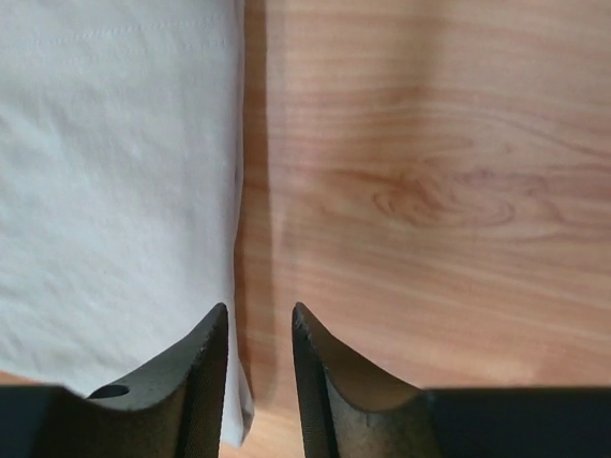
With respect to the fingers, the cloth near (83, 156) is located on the left.
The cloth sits 17.5 cm from the camera.
